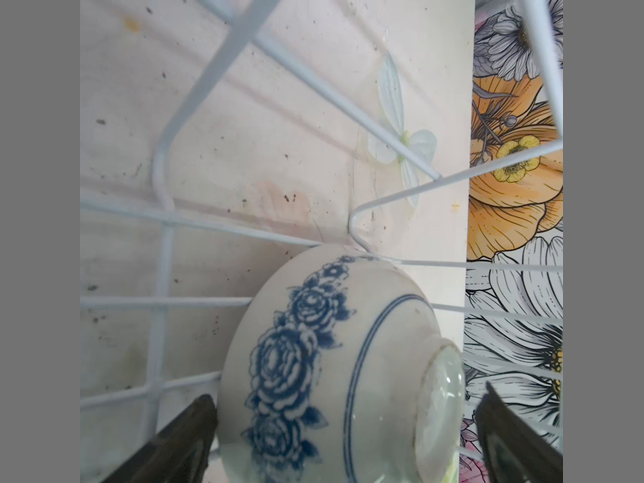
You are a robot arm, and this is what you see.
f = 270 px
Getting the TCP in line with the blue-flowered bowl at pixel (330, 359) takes 0.4 cm left and 2.4 cm up.
